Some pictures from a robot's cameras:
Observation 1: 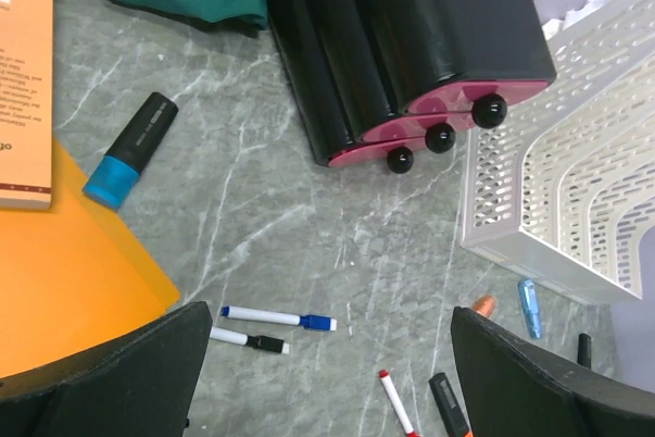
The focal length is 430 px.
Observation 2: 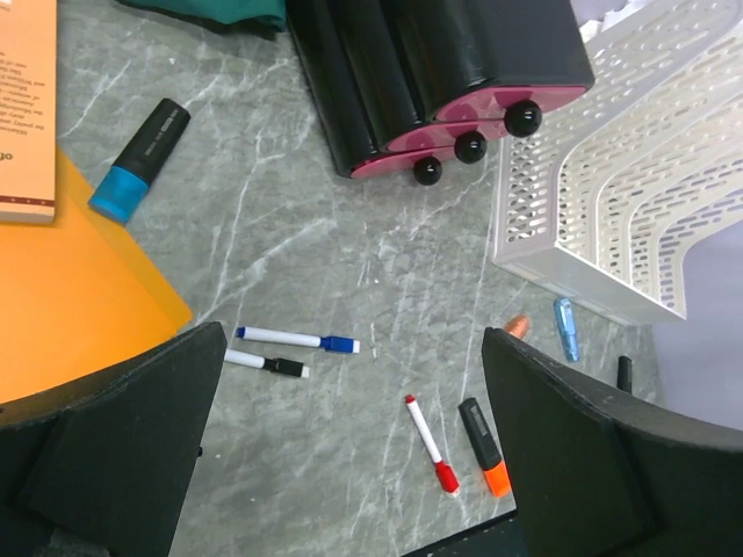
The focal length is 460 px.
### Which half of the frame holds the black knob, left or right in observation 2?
right

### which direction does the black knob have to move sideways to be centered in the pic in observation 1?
left

